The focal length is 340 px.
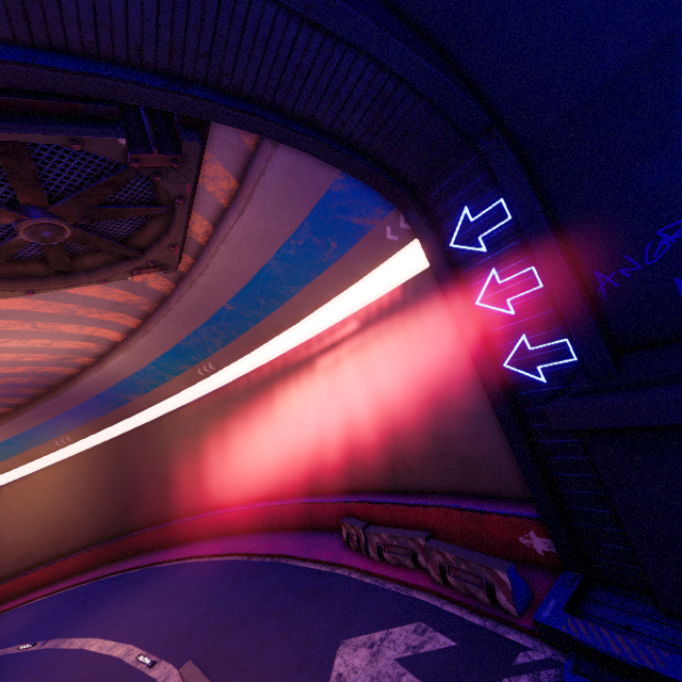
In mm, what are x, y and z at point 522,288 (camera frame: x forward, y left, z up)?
(6570, -3501, 1016)

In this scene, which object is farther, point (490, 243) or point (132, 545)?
point (132, 545)

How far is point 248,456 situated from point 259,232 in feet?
40.7

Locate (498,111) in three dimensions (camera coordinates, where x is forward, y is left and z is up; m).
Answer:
(5.79, -2.67, 3.90)

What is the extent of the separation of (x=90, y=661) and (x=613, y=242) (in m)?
19.7

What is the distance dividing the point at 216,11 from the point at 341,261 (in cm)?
635

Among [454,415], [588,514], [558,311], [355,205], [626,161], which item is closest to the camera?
[626,161]

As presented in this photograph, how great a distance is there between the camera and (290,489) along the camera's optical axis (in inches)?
645

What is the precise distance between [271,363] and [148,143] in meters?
10.5

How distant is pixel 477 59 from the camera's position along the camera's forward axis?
544cm

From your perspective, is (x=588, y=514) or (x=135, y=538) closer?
(x=588, y=514)

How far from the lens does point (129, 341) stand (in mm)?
16344

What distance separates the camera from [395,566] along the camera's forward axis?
33.4 feet

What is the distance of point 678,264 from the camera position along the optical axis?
4.83m

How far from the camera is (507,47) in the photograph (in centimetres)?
519

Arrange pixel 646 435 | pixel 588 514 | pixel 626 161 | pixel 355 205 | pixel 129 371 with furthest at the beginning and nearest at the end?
pixel 129 371
pixel 355 205
pixel 588 514
pixel 646 435
pixel 626 161

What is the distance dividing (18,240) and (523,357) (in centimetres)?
1056

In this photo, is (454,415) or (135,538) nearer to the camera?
(454,415)

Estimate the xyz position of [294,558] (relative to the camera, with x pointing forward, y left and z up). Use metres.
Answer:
(13.38, 1.82, -8.55)

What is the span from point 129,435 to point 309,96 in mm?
23587

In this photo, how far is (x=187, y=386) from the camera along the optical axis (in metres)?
19.2

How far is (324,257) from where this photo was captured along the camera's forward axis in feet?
34.8

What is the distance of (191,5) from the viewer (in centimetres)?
457
